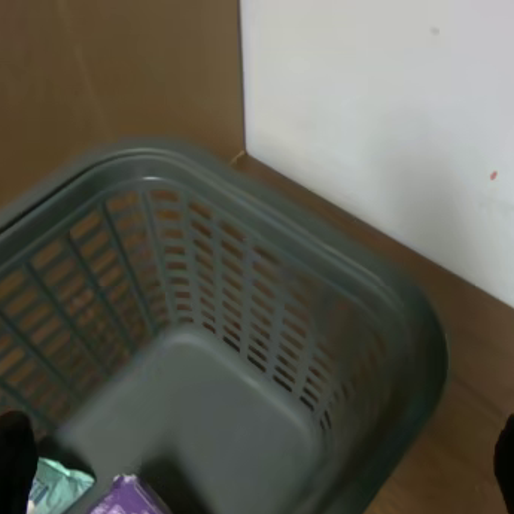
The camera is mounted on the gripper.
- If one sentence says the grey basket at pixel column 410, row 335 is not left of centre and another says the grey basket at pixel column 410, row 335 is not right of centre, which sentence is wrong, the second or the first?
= the second
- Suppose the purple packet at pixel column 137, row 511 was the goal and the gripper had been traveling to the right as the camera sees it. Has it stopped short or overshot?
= overshot
